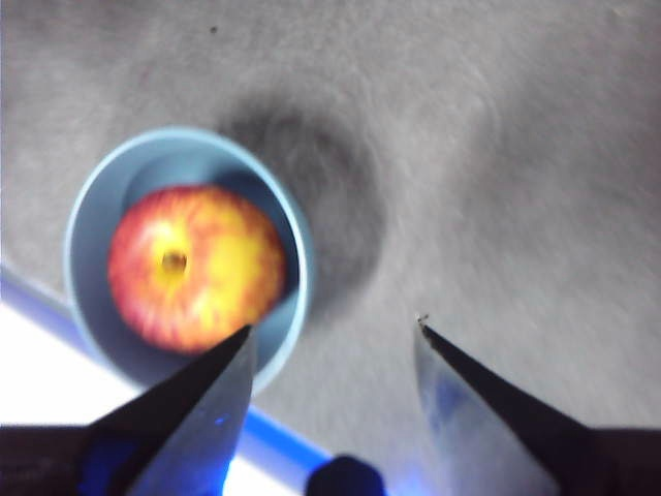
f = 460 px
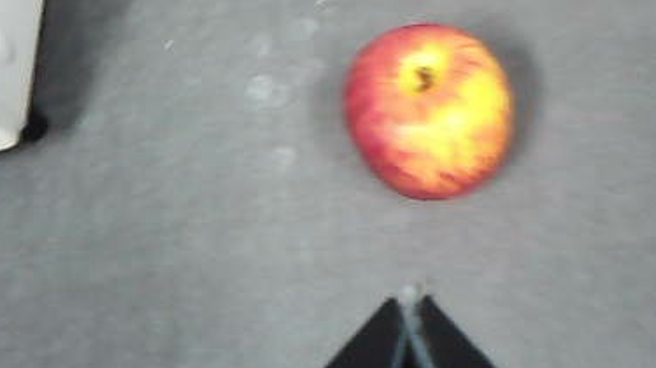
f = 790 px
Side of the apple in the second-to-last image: left.
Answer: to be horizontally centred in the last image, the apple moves left.
